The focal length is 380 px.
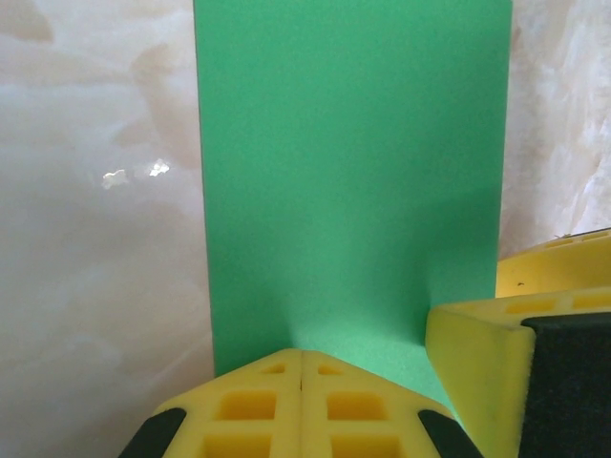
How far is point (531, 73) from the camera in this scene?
0.489 ft

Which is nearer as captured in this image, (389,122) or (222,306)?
(222,306)

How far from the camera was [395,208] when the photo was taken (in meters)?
0.11

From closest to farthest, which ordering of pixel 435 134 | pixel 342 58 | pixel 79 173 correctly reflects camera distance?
pixel 79 173
pixel 342 58
pixel 435 134

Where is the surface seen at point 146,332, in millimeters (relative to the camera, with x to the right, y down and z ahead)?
(-29, 19, 72)

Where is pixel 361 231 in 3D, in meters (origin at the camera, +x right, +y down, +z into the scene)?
(0.017, 0.000, 0.101)

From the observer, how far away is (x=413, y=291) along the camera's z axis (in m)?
0.12

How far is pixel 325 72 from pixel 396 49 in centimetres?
2.7

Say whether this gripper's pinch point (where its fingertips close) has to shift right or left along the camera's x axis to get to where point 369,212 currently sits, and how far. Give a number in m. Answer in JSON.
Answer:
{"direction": "right", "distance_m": 0.018}

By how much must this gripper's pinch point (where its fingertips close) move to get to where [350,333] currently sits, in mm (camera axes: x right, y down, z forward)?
(13, -6, 10)

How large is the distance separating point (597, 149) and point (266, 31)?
215 mm

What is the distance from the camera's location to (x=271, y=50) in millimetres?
79

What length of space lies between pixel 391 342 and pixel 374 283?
22 millimetres

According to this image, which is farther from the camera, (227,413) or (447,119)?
(447,119)

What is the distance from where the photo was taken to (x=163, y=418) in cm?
6.1

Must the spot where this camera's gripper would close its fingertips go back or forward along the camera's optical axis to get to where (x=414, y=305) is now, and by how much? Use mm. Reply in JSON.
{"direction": "forward", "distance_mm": 25}

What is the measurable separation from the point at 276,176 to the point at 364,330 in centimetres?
5.2

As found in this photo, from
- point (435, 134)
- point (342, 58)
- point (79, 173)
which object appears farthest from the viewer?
point (435, 134)

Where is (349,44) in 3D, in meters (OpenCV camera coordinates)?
(0.012, -0.046, 0.091)

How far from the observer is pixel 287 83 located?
3.25 inches

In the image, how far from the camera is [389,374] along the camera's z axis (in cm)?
11.6

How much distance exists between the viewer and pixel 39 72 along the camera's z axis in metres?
0.06

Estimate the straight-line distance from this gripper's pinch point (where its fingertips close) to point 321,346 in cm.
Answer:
0.8

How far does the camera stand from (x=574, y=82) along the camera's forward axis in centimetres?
17.6

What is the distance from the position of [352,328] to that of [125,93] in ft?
0.26

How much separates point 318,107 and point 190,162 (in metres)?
0.03
